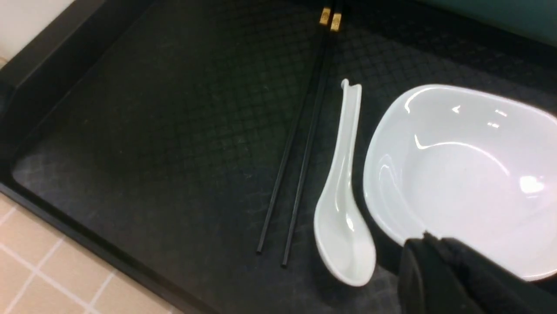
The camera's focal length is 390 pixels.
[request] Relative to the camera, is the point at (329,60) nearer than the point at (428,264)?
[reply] no
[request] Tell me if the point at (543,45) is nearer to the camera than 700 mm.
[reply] yes
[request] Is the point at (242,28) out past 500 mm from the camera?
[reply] no
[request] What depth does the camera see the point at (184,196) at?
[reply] The range from the camera to the point at (184,196) is 289 mm.
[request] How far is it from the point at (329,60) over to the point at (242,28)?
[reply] A straight line from the point at (329,60) to the point at (242,28) would be 87 mm long.
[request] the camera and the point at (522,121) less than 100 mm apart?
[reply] no
